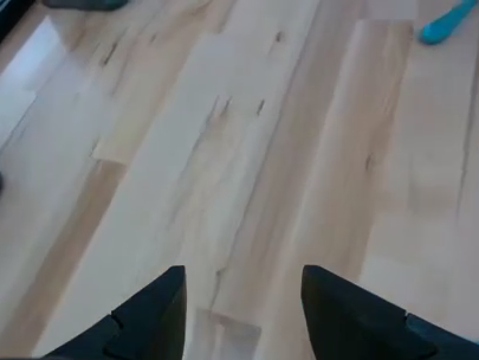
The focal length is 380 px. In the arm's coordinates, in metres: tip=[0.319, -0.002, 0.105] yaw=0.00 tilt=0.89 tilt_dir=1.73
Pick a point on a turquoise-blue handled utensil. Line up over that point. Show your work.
Turquoise-blue handled utensil: at (438, 30)
Going straight down, the gripper lands at: (270, 356)
Offset right in the picture ≈ 0.141 m
Offset up in the picture ≈ 0.223 m
Picture right, in the arm's axes = (cos(yaw), sin(yaw)) = (cos(0.00), sin(0.00)) = (1.000, 0.000)
Picture up, in the arm's axes = (-sin(yaw), cos(yaw)) = (0.000, 1.000)
Move = offset right × picture right + offset up × picture up = 0.141 × (1.000, 0.000) + 0.223 × (0.000, 1.000) = (0.141, 0.223) m
Target = tip + move = (0.319, -0.002) + (0.141, 0.223) = (0.460, 0.221) m
Length of the move = √(0.141² + 0.223²) = 0.264 m
Lined up to begin with (within 0.02 m)? 0.264 ≥ 0.02, so no
